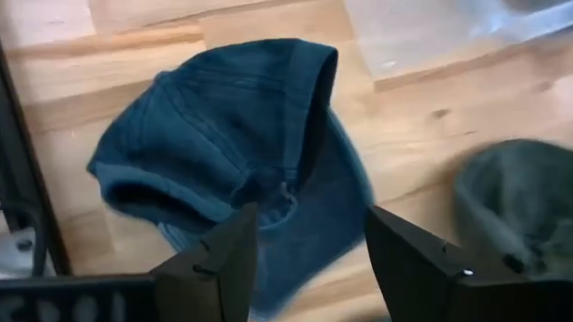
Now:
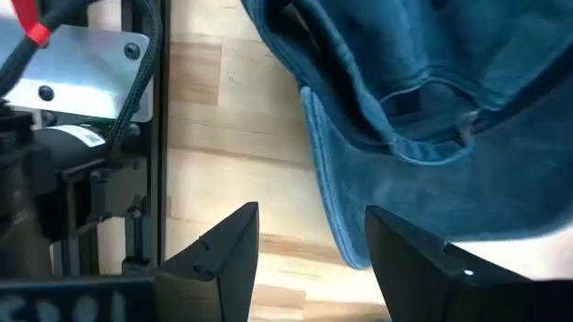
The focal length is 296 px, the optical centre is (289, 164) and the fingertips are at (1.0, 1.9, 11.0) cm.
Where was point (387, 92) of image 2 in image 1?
[230, 191]
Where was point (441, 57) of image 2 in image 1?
[253, 152]
